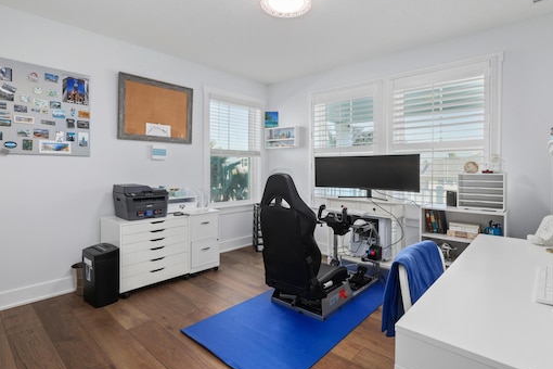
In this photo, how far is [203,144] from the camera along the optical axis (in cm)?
403

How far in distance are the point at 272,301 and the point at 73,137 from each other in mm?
2462

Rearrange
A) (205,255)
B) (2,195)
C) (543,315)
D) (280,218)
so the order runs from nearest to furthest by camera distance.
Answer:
(543,315), (280,218), (2,195), (205,255)

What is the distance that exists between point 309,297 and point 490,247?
1.25 m

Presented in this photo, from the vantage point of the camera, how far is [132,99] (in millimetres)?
3360

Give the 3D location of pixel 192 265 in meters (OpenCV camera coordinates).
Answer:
(-0.91, 0.88, 3.39)

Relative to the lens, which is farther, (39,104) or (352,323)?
(39,104)

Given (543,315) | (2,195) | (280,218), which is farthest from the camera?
(2,195)

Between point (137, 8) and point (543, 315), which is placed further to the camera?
point (137, 8)

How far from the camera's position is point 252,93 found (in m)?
4.61

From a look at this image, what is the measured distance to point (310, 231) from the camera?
2.13 meters

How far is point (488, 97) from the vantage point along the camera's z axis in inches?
110

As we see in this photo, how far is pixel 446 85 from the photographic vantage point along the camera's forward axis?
3044 mm

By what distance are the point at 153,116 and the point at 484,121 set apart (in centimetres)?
358

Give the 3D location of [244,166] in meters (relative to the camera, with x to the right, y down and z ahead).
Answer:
(-0.48, -0.29, 4.67)

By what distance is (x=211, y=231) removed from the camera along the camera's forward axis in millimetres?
3559

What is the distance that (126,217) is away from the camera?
3.05m

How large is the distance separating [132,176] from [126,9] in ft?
5.50

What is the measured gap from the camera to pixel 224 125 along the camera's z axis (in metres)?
4.35

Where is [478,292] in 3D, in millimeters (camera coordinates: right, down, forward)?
(770, 408, 1102)

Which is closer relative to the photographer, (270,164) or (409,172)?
(409,172)

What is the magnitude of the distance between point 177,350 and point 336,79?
138 inches

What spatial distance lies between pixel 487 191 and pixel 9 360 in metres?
3.81
